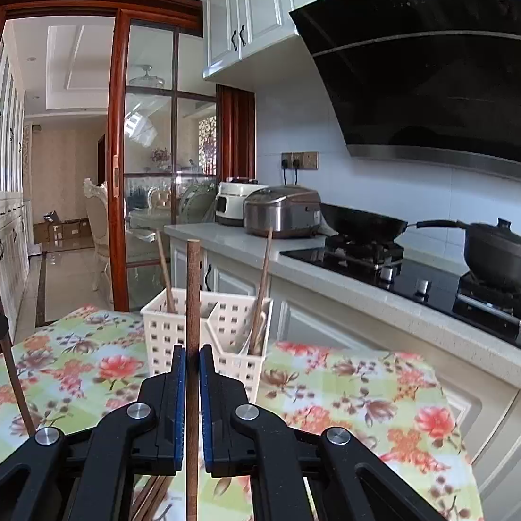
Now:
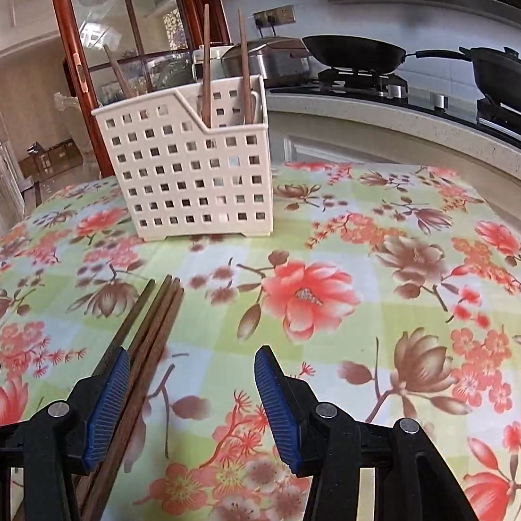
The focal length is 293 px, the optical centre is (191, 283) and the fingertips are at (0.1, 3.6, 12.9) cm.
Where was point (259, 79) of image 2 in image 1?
[268, 306]
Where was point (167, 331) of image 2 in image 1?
[168, 483]
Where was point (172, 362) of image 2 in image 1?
[171, 502]
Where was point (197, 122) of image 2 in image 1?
[216, 346]
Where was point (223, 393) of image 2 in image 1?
out of view
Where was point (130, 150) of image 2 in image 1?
[163, 347]
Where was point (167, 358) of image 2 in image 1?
[167, 499]
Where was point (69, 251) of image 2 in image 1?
[92, 389]
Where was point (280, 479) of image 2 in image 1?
out of view
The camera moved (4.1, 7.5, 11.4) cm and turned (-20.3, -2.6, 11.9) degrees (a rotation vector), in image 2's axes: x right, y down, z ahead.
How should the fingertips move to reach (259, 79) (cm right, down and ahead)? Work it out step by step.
Match in image 1: (268, 306)
Lens distortion: too large to triangulate
Depth ≈ 22.2 cm
Right of the camera ≈ 6.5 cm
Down from the camera ≈ -19.3 cm
Offset = (right, down, depth) − fingertips = (6.5, -19.3, 22.2) − (0.1, 3.6, 12.9) = (6.4, -22.9, 9.3) cm
Between the fingers? no
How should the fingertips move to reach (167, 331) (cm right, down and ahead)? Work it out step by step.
Match in image 1: (168, 483)
Lens distortion: too large to triangulate
Depth ≈ 20.2 cm
Right of the camera = (x − centre x) × depth ÷ focal length = (167 − 191) × 20.2 ÷ 293 = -1.7 cm
Down from the camera = (y − centre y) × depth ÷ focal length = (331 − 283) × 20.2 ÷ 293 = 3.3 cm
Offset = (right, down, depth) − fingertips = (-1.7, 3.3, 20.2) − (0.1, 3.6, 12.9) = (-1.8, -0.3, 7.3) cm
Between the fingers? no
